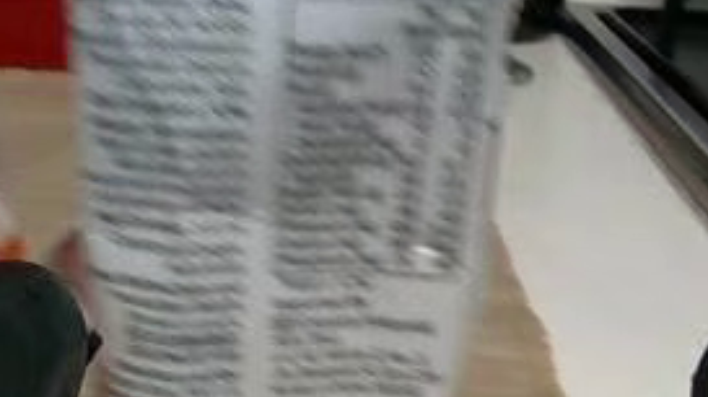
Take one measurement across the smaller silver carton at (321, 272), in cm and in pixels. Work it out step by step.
Actual size ≈ 4.2 cm
Edges: (94, 272), (481, 272)
Size in the image = 481 − 94 = 387 px
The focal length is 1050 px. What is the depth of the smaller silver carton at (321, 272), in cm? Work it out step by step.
Distance = focal length × actual size ÷ size in the image = 1050 × 4.2 ÷ 387 = 11.4 cm
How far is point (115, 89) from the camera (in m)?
0.105
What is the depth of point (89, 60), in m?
0.105
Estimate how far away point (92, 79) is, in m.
0.105
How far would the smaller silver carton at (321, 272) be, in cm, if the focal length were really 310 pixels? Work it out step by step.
Distance = focal length × actual size ÷ size in the image = 310 × 4.2 ÷ 387 = 3.4 cm
